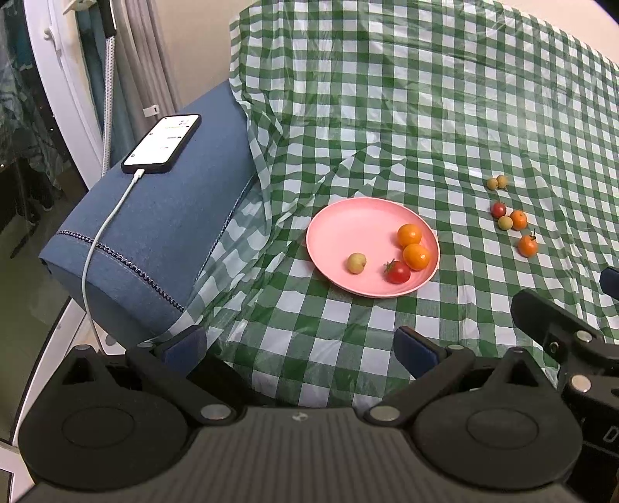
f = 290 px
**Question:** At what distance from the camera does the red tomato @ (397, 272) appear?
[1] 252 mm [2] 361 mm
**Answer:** [2] 361 mm

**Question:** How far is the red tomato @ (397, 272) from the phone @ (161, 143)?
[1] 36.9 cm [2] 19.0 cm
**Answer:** [1] 36.9 cm

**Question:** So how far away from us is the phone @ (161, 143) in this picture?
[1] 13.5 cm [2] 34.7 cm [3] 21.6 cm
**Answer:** [2] 34.7 cm

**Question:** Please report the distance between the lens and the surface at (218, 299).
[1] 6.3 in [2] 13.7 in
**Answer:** [2] 13.7 in

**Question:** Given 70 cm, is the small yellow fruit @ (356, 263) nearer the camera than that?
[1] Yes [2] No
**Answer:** [1] Yes

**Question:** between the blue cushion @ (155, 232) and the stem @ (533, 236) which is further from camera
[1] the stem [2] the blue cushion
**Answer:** [1] the stem

